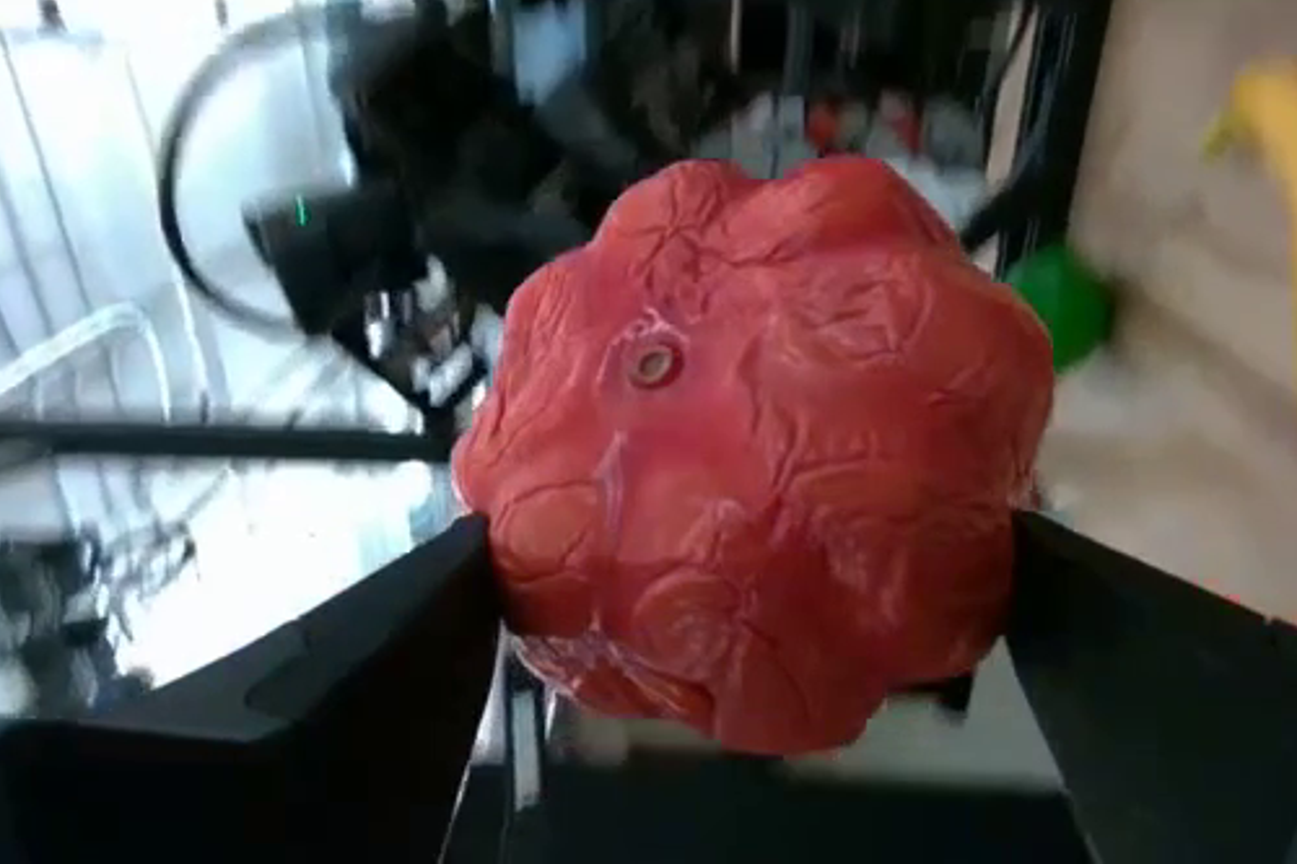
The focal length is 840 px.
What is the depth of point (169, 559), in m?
3.121
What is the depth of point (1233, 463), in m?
0.400
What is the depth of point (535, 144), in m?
0.311
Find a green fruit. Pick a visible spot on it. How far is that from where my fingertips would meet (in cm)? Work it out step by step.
Where the fingertips would meet: pixel (743, 545), depth ≈ 10.9 cm
Green fruit: pixel (1054, 281), depth ≈ 50.6 cm
Forward = object depth - fingertip depth = 50.6 - 10.9 = 39.7 cm
Right of the fingertips ≈ 22.7 cm
Down from the fingertips ≈ -9.2 cm
Total distance = sqrt(forward^2 + right^2 + down^2) = sqrt(39.7^2 + 22.7^2 + (-9.2)^2) = 46.6 cm
